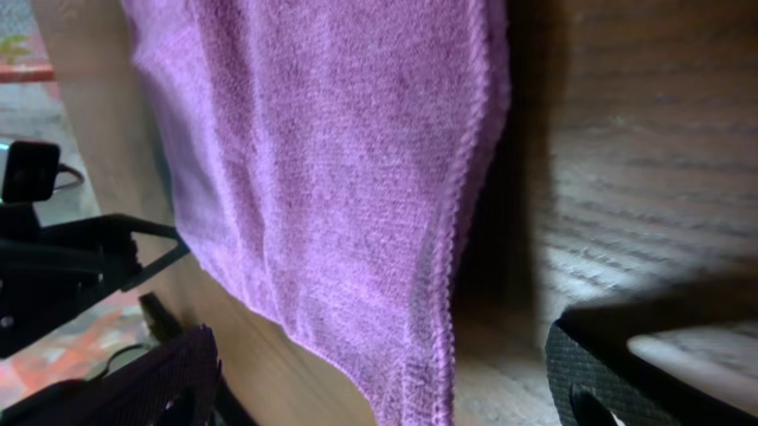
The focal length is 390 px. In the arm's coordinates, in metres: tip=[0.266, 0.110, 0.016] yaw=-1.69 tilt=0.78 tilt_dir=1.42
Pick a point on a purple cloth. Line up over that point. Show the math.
Purple cloth: at (329, 99)
Where the gripper would land: (454, 295)
Error right in the picture ≈ -0.053 m
Error up in the picture ≈ 0.053 m
Picture right, in the arm's axes = (cos(yaw), sin(yaw)) = (cos(-1.69), sin(-1.69)) = (-0.119, -0.993)
Picture up, in the arm's axes = (-sin(yaw), cos(yaw)) = (0.993, -0.119)
Move = error right * picture right + error up * picture up = -0.053 * (-0.119, -0.993) + 0.053 * (0.993, -0.119) = (0.059, 0.046) m
Goal = tip + move = (0.266, 0.110) + (0.059, 0.046) = (0.325, 0.156) m
Distance to move = sqrt(0.059^2 + 0.046^2) = 0.075 m
Lined up already (within 0.02 m)? 0.075 >= 0.02, so no
